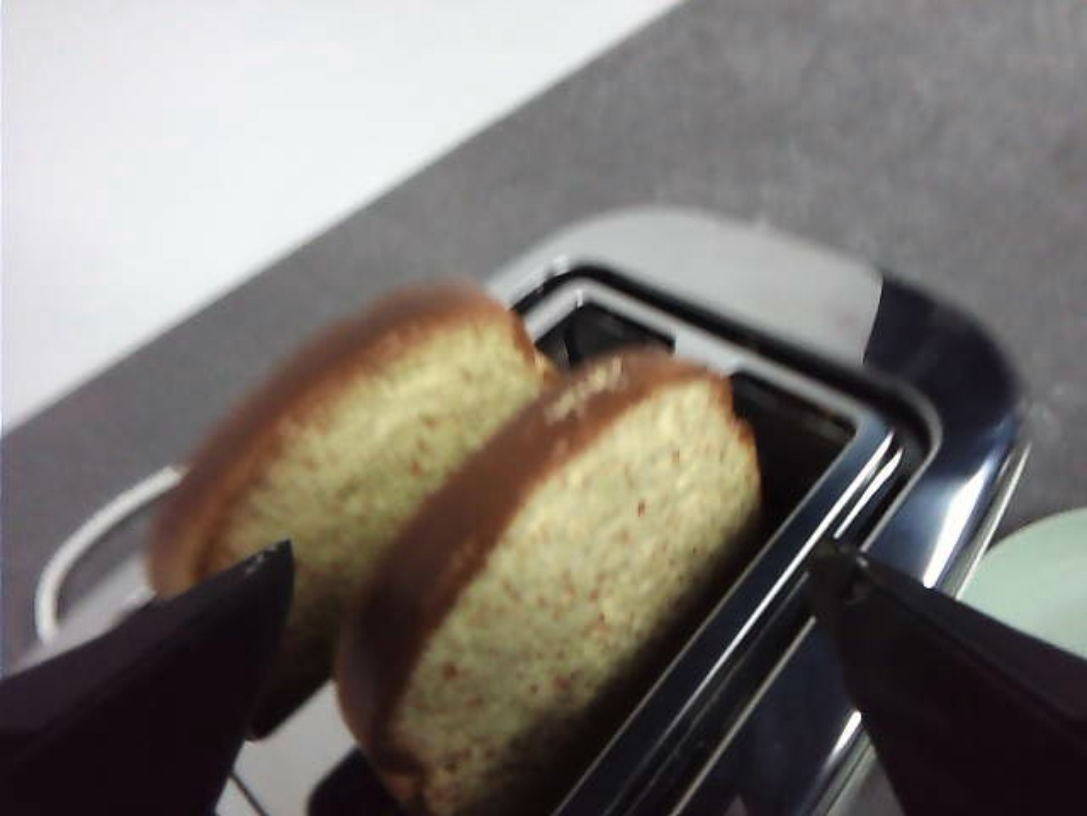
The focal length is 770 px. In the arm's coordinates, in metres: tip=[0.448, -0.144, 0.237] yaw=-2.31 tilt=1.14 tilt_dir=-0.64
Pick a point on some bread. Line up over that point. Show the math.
Bread: at (540, 578)
Going straight down, the gripper lands at: (588, 651)
Error right in the image ≈ -0.005 m
Error up in the image ≈ 0.006 m
Image right, in the arm's axes = (cos(yaw), sin(yaw)) = (cos(-2.31), sin(-2.31)) = (-0.674, -0.739)
Image up, in the arm's axes = (-sin(yaw), cos(yaw)) = (0.739, -0.674)
Move = error right × image right + error up × image up = -0.005 × (-0.674, -0.739) + 0.006 × (0.739, -0.674) = (0.008, 0.000) m
Target = tip + move = (0.448, -0.144) + (0.008, 0.000) = (0.456, -0.144) m
Length of the move = √(0.008² + 0.000²) = 0.008 m
Lined up already (within 0.02 m)? 0.008 < 0.02, so yes
